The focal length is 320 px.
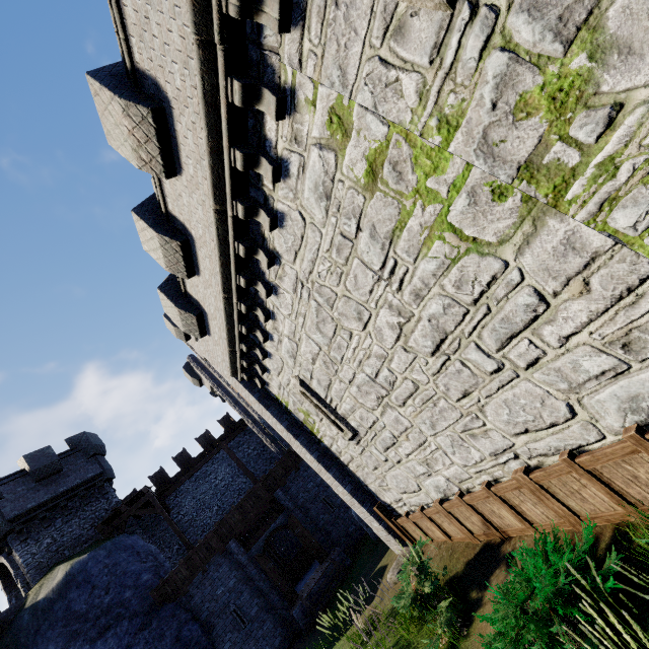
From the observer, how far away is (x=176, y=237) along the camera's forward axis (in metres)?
8.19

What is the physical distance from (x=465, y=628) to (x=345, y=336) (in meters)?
5.61

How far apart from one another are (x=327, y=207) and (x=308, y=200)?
40 cm

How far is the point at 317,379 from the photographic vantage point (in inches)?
347

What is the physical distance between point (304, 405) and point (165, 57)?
8.82 m

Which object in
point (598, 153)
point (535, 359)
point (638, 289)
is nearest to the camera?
point (598, 153)

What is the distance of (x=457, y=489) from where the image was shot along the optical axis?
712 centimetres

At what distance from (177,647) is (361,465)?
11.3 meters

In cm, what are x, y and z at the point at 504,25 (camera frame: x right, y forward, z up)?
(154, 278, 256)

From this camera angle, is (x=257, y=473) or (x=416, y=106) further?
(x=257, y=473)

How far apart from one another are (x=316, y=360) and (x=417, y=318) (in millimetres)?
3599

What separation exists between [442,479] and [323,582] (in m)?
10.3

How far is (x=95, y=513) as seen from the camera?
19.5 m

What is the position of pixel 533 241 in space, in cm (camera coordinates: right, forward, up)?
(229, 354, 90)

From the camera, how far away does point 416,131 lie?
12.2 ft

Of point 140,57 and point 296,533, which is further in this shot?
point 296,533

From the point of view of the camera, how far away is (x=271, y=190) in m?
5.96

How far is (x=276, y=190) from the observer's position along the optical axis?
5871mm

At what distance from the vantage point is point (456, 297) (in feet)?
15.0

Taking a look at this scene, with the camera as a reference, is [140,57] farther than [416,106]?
Yes

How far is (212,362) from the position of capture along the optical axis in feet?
43.3

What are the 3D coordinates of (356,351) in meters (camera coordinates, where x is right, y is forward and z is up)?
(0.68, 6.89, -0.57)

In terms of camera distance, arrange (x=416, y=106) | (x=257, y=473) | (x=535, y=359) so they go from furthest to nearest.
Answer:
(x=257, y=473) > (x=535, y=359) > (x=416, y=106)
